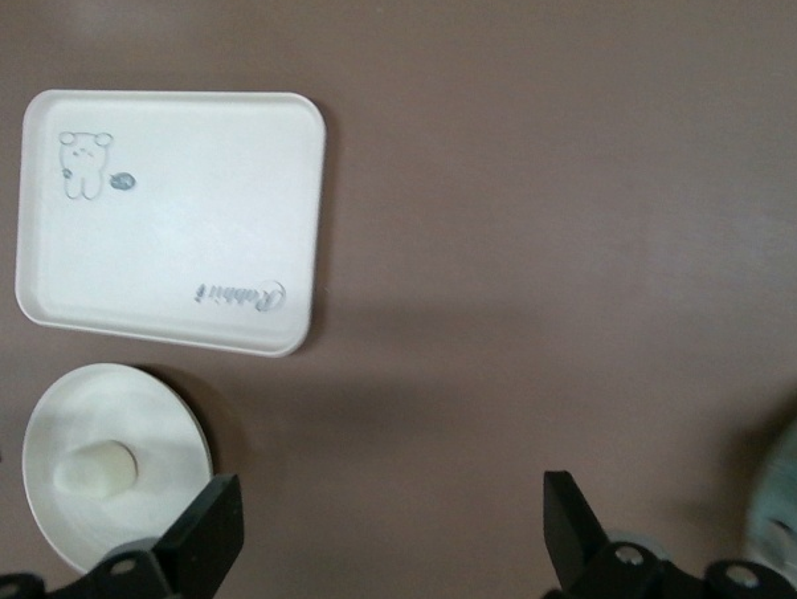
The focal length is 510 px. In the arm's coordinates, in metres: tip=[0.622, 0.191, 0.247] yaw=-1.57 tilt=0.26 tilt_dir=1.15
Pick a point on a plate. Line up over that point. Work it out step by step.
Plate: pixel (168, 210)
Spot straight below the gripper: (484, 366)
Gap right in the image ≈ -0.281 m
Gap up in the image ≈ 0.135 m
Image right, in the arm's axes = (cos(yaw), sin(yaw)) = (cos(-1.57), sin(-1.57)) = (0.001, -1.000)
Image up, in the arm's axes = (-sin(yaw), cos(yaw)) = (1.000, 0.001)
Move = gap right × image right + gap up × image up = -0.281 × (0.001, -1.000) + 0.135 × (1.000, 0.001) = (0.135, 0.281) m
Goal = tip + move = (0.622, 0.191) + (0.135, 0.281) = (0.757, 0.472) m
Distance to move = √(0.135² + 0.281²) = 0.312 m
Lined up to begin with (within 0.02 m)? 0.312 ≥ 0.02, so no
